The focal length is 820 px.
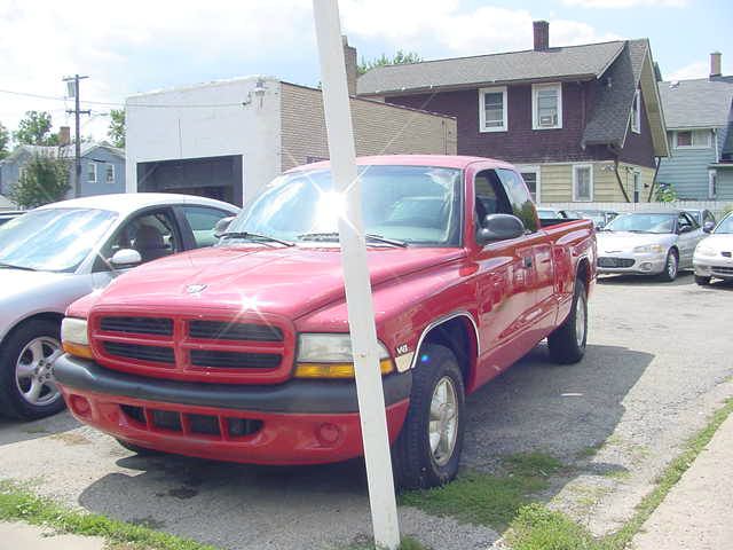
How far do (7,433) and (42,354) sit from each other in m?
0.63

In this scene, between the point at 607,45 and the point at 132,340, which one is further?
the point at 607,45

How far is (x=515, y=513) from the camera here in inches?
158

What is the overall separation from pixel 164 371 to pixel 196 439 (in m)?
0.38

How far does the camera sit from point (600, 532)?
384cm

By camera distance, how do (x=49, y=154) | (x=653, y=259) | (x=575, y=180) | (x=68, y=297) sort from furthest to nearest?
(x=49, y=154) > (x=575, y=180) > (x=653, y=259) > (x=68, y=297)

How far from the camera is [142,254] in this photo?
687 centimetres

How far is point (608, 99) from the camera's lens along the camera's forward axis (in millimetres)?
29438

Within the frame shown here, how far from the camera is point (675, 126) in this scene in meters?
37.7

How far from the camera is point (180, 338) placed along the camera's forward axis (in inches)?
158

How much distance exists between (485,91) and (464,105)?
37.6 inches

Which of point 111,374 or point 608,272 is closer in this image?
point 111,374

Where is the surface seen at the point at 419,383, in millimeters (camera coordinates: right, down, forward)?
(271, 550, 4164)

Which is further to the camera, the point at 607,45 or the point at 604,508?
the point at 607,45

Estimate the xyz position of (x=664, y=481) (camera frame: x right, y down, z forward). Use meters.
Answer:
(1.62, 1.13, 4.46)

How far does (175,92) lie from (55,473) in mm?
17122

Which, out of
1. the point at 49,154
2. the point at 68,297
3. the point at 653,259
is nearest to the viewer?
the point at 68,297

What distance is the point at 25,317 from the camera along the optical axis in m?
5.85

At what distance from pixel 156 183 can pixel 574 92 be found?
601 inches

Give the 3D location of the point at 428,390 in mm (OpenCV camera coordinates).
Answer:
(319, 588, 4180)

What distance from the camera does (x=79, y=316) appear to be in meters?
4.56

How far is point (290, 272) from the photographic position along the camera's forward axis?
4344 mm

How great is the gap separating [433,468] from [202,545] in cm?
123
